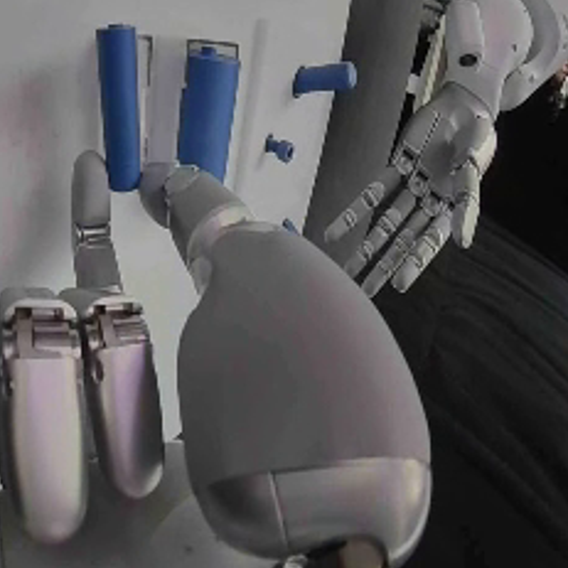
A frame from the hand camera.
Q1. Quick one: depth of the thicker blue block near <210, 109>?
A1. ~14.2 centimetres.

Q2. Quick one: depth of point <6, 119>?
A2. ~8.4 centimetres.

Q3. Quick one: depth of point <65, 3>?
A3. ~8.6 centimetres.

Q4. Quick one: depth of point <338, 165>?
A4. ~44.3 centimetres.

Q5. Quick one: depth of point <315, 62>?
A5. ~26.8 centimetres.

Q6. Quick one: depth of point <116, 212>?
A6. ~15.1 centimetres.

